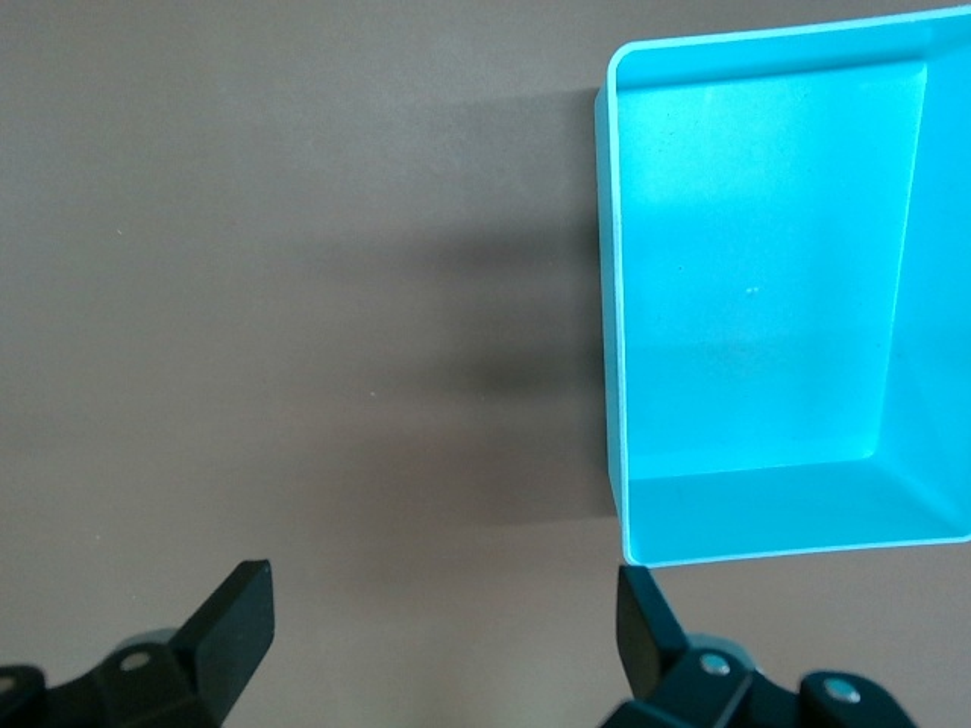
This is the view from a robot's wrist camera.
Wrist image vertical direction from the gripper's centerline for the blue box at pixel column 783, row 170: up
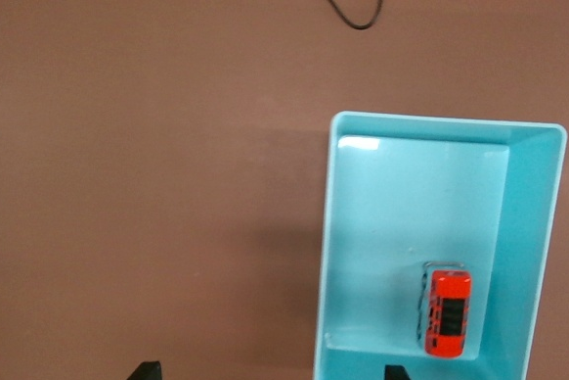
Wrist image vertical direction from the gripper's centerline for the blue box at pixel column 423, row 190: up
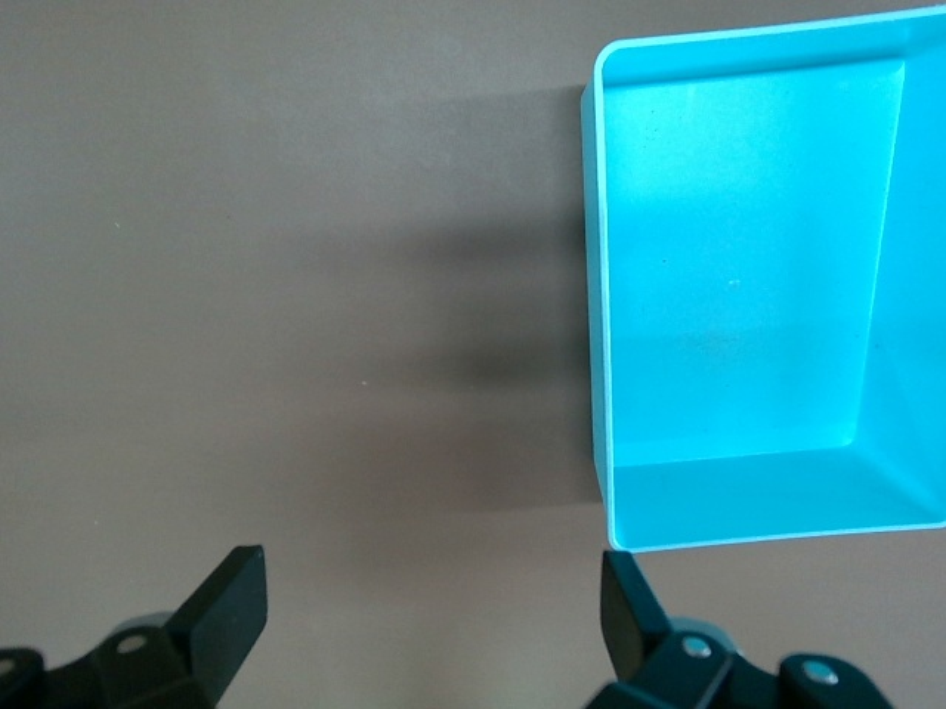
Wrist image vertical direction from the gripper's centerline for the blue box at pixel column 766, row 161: up
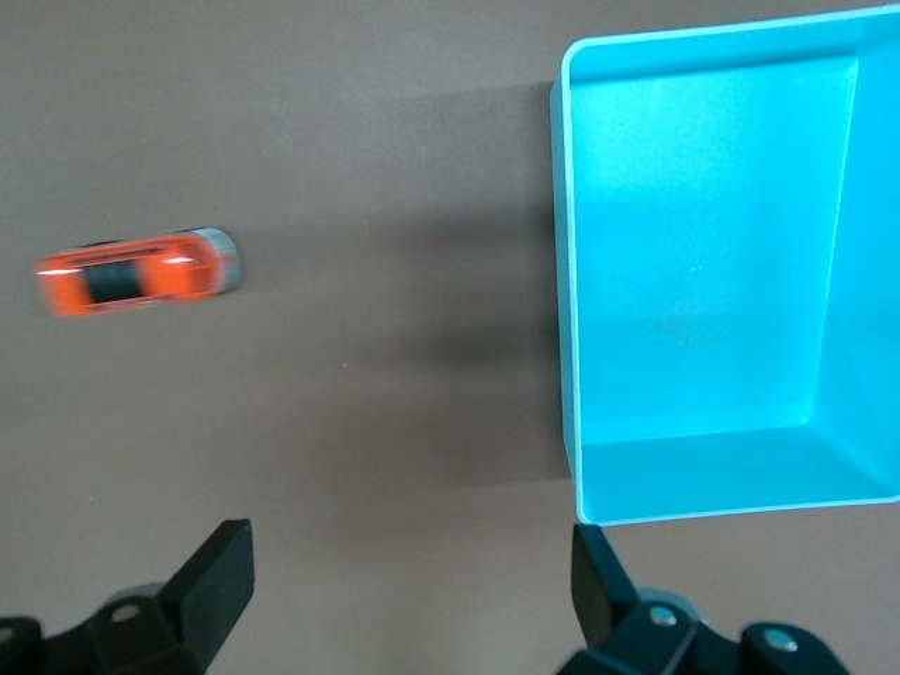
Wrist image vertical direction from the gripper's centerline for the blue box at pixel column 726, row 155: up
